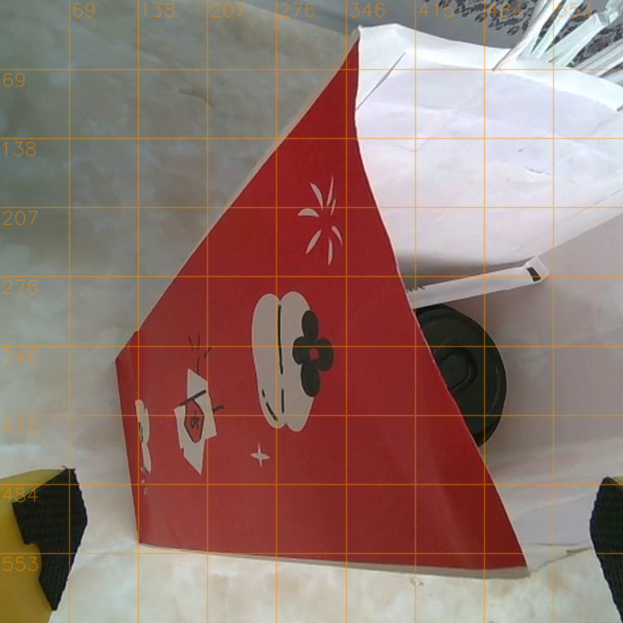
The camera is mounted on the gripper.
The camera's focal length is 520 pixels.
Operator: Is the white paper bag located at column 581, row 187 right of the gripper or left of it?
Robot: right
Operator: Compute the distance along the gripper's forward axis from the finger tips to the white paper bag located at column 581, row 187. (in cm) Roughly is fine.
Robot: 17 centimeters
